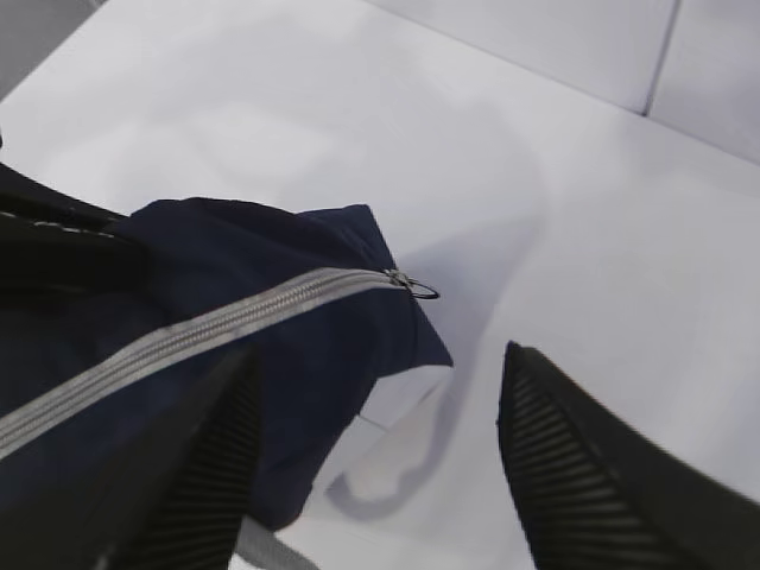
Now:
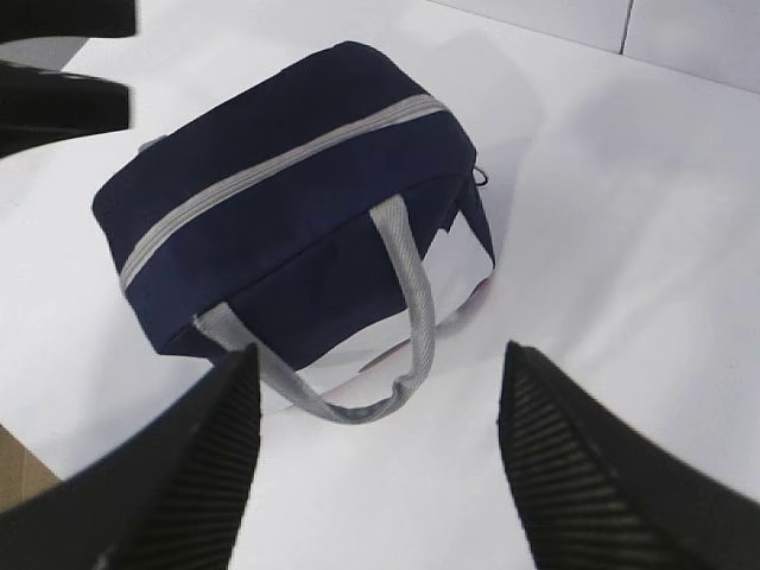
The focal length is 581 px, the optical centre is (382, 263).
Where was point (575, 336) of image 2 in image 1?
hidden
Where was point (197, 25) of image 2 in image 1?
[172, 33]
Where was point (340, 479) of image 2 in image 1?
out of view
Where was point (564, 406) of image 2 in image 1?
on the gripper
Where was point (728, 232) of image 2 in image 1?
[736, 347]
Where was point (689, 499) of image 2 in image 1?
on the gripper
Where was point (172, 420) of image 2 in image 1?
on the gripper
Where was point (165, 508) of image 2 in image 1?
on the gripper
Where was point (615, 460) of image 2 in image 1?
on the gripper
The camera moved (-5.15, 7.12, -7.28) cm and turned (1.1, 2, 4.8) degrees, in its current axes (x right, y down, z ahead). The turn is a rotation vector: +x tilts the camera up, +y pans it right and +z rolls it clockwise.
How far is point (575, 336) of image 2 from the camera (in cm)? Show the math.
Match in image 1: hidden, so can't triangulate
Depth by eye ≈ 47.7 cm
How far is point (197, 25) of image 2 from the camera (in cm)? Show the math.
Match in image 1: (172, 33)
Lens distortion: small
Corrected for the turn = (172, 33) rotated by (-1.1, -2, -4.8) degrees = (132, 62)
Shift in x = 132 − 197 = -65 px
Pixels from centre = 132 − 382 = -250 px
Depth = (focal length × move right − pixels from centre × move ahead) / shift = (581 × (-5.15) − (-250) × (-7.28)) / (-65) = (-2992.15 − 1820) / (-65) = -4812.15 / (-65) = 74.0 cm
